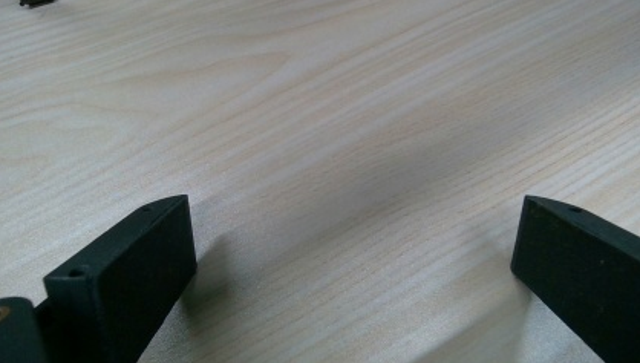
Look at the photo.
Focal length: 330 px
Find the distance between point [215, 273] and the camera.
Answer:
~0.123 metres.
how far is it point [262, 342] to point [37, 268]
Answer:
~0.084 metres.
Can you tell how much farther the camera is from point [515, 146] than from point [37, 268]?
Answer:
~0.037 metres.
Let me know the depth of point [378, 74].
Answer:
~0.182 metres.
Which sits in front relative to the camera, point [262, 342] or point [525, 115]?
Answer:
Point [262, 342].
